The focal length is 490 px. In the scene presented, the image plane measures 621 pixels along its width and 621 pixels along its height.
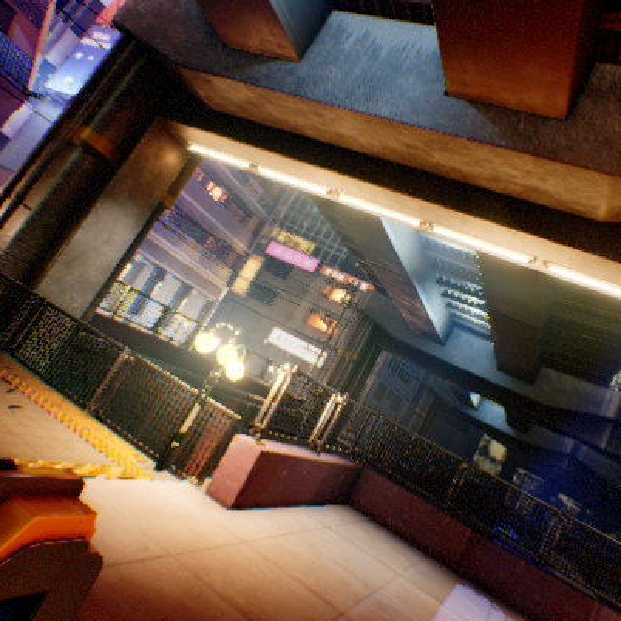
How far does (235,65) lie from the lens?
10.6m

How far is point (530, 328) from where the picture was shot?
58.7ft

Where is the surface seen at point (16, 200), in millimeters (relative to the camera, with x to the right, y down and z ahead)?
(-6583, -2570, 12111)

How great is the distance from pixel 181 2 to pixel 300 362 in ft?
118

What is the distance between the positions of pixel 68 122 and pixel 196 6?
426cm

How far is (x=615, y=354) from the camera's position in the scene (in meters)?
20.6

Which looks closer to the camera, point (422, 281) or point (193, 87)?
point (193, 87)

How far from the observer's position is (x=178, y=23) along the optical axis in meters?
11.9

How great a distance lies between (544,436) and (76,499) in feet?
176

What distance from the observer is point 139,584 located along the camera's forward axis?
447 cm

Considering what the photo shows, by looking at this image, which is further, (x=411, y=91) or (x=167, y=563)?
(x=411, y=91)

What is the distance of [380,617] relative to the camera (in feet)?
20.5

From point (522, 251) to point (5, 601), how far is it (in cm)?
906

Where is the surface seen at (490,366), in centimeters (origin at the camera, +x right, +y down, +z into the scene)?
(1047, 320, 2759)

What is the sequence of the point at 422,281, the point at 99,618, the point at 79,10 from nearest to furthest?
the point at 99,618
the point at 422,281
the point at 79,10

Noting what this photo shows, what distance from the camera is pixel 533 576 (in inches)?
397

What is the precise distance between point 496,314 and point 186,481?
1424 centimetres

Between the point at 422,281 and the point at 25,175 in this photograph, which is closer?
the point at 25,175

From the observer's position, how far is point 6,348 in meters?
9.89

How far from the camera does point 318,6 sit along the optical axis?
9.78 meters

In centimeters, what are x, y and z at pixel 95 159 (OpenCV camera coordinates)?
(-518, -375, 1274)

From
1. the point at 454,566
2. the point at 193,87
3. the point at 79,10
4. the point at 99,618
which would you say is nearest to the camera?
the point at 99,618

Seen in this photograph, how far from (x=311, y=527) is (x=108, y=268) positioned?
887 cm
